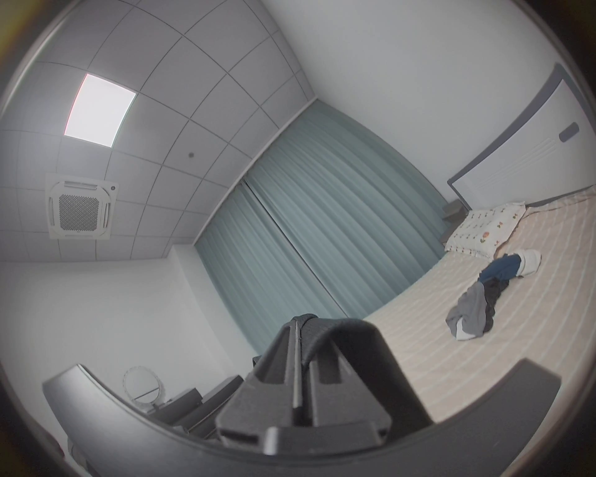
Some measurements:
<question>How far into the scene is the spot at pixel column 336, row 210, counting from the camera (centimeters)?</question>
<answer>181.1</answer>
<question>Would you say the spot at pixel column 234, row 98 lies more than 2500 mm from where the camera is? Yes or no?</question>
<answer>no</answer>
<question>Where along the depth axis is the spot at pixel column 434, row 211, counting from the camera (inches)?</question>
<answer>56.2</answer>
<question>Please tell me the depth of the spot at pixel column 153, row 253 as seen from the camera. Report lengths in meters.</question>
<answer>2.258</answer>
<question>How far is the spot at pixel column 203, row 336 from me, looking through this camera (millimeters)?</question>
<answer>2094</answer>
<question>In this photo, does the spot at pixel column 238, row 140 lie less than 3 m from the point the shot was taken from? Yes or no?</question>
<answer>yes</answer>
